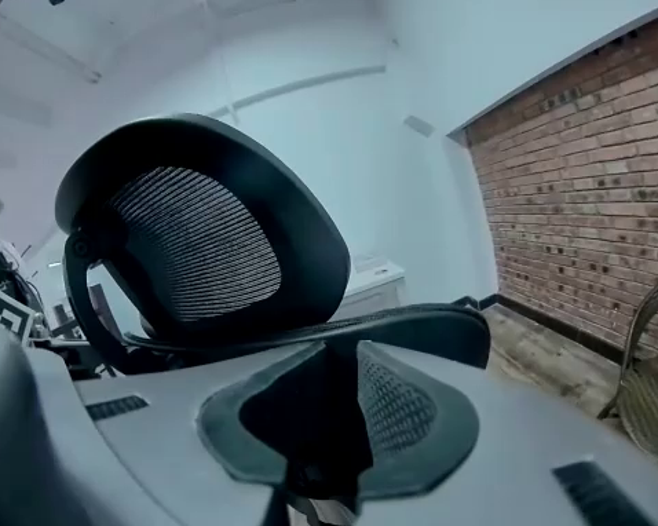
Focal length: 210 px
**Question:** How far back from the lens is the spot at pixel (302, 88) in m? Tell me briefly.
**Answer:** About 1.26 m.

**Question:** Less than 0.8 m between the lens and the spot at pixel (315, 50)? True or false?
**Answer:** false

**Question:** Based on this photo, what's the distance between the spot at pixel (273, 87) and the spot at pixel (404, 145) in m? Tell me briefly.
**Answer:** I get 1.11 m.

